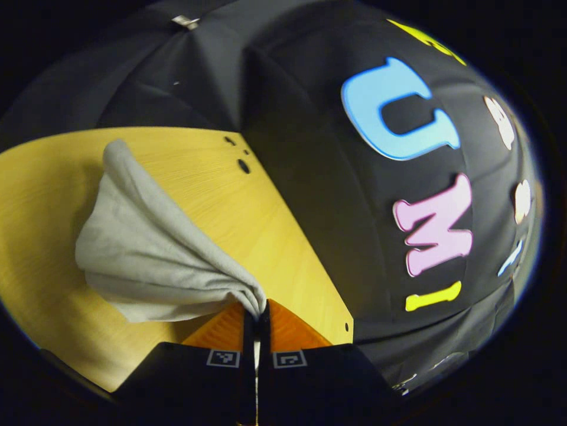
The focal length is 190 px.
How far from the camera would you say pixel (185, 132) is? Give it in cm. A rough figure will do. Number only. 32
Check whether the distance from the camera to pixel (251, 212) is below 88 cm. Yes
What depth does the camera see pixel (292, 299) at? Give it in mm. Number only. 391
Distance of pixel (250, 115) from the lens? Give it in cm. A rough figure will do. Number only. 50
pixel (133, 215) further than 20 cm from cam No
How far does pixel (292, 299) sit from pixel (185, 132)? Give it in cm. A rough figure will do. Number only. 48
